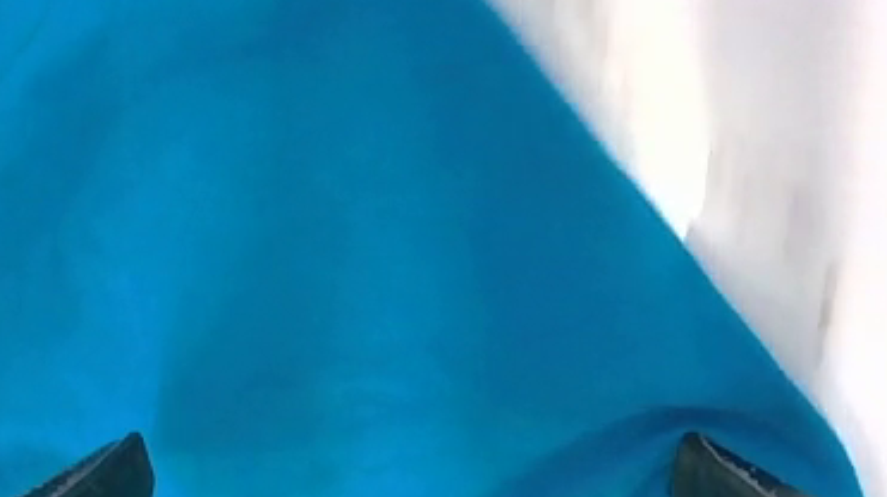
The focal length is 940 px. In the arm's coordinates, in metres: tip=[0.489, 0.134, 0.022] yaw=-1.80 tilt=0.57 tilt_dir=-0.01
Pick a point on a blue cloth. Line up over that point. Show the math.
Blue cloth: pixel (199, 166)
Where the gripper would land: (416, 445)
Error right in the picture ≈ -0.033 m
Error up in the picture ≈ 0.046 m
Picture right, in the arm's axes = (cos(yaw), sin(yaw)) = (cos(-1.80), sin(-1.80)) = (-0.227, -0.974)
Picture up, in the arm's axes = (-sin(yaw), cos(yaw)) = (0.974, -0.227)
Move = error right × picture right + error up × picture up = -0.033 × (-0.227, -0.974) + 0.046 × (0.974, -0.227) = (0.052, 0.022) m
Goal = tip + move = (0.489, 0.134) + (0.052, 0.022) = (0.541, 0.156) m
Length of the move = √(0.052² + 0.022²) = 0.056 m
Already lined up (within 0.02 m)? 0.056 ≥ 0.02, so no
